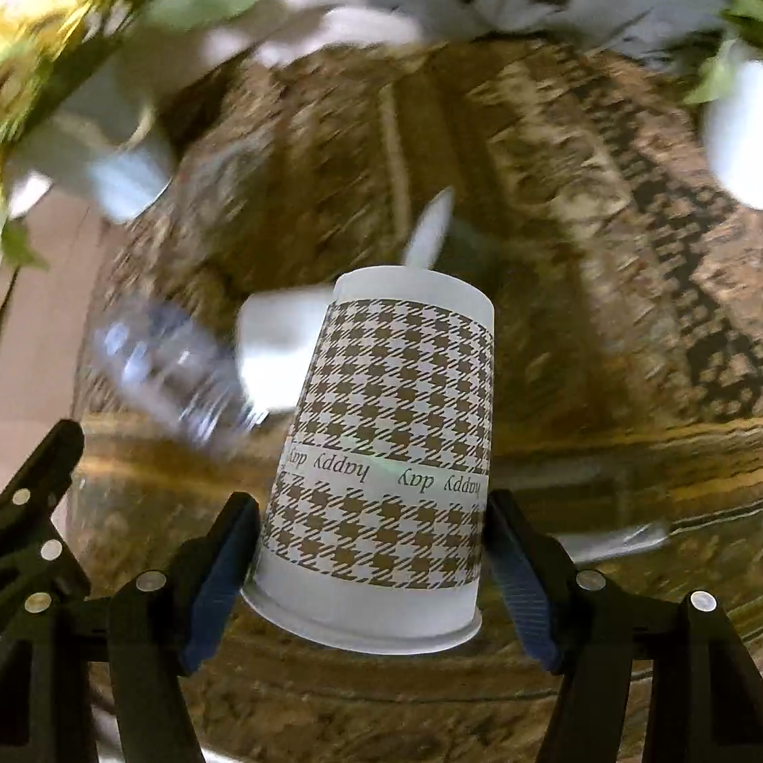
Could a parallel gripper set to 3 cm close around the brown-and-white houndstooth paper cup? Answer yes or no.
no
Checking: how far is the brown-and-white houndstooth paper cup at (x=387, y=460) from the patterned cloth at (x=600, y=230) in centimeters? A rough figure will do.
27
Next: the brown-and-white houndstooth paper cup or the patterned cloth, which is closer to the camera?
brown-and-white houndstooth paper cup
